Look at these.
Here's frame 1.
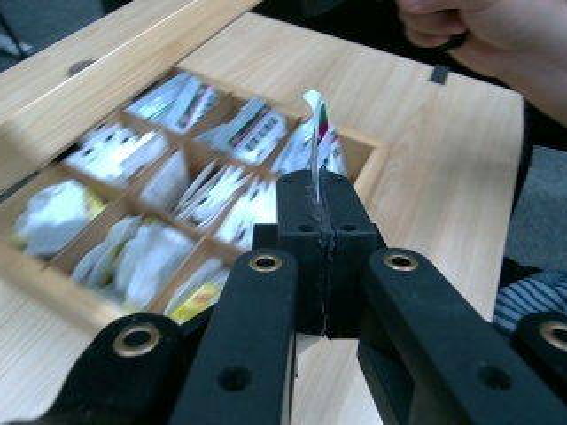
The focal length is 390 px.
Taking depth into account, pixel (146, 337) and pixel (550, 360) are 6.1 centimetres apart.
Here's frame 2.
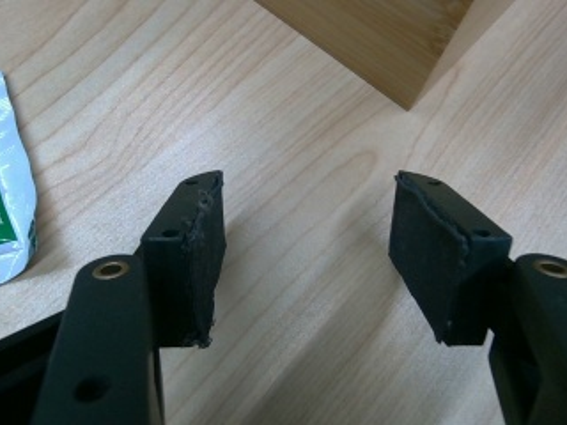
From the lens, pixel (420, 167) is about 12.0 centimetres away.
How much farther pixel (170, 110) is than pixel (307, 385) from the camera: 2.6 centimetres.
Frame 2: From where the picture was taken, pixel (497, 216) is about 11.6 centimetres away.
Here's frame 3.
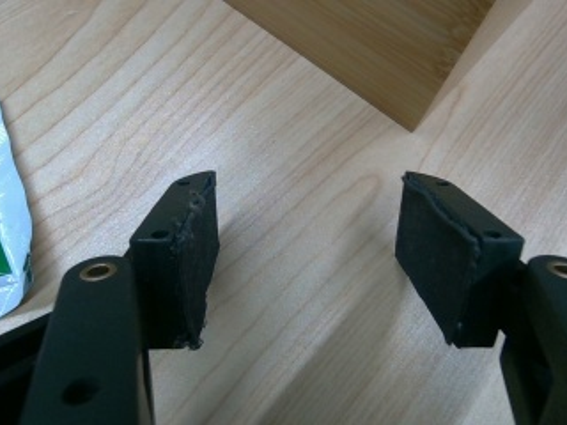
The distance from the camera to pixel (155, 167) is 11.5 centimetres.
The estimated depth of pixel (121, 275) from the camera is 6.4 centimetres.
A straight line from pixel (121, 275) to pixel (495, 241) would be 6.3 centimetres long.
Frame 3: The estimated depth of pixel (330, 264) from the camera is 10.7 centimetres.
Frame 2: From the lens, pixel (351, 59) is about 12.7 centimetres away.
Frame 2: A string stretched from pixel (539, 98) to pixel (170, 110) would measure 12.5 centimetres.
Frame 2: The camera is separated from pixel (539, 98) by 13.2 centimetres.
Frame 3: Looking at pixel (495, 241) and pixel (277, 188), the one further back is pixel (277, 188).
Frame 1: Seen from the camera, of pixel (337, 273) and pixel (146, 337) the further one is pixel (337, 273).
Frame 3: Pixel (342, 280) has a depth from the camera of 10.6 centimetres.
